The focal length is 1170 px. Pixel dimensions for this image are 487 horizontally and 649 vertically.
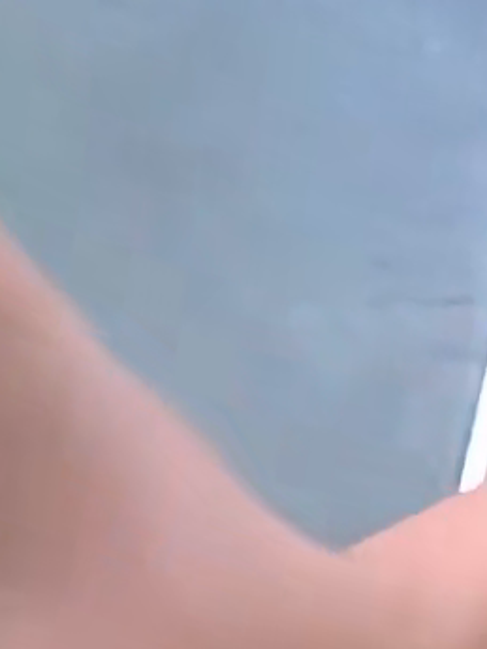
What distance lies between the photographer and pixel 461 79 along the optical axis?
1.778 ft

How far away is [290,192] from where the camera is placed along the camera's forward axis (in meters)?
0.482

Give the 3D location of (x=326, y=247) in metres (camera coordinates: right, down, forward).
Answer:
(0.033, -0.030, 0.460)

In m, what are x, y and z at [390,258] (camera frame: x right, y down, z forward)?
(0.057, -0.025, 0.450)

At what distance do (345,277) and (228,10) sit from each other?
0.211 metres

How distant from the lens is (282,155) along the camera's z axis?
19.79 inches

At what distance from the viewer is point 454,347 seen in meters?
0.415

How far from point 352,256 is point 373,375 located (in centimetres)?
5.7

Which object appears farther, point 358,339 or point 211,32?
point 211,32

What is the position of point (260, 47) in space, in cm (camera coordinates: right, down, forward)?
(0.8, -13.1, 56.5)

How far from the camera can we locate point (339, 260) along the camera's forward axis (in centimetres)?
45.4

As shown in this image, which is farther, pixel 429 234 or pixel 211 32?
pixel 211 32

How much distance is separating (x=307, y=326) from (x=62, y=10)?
25.9 centimetres

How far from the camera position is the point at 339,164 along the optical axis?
49.3 cm

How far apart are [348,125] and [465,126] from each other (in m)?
0.051

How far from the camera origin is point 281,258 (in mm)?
459

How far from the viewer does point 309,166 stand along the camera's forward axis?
1.623 ft

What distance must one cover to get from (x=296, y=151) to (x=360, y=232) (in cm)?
5.9

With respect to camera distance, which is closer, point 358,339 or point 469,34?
point 358,339

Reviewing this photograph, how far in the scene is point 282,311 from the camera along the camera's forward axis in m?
0.447

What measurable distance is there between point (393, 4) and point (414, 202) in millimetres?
164
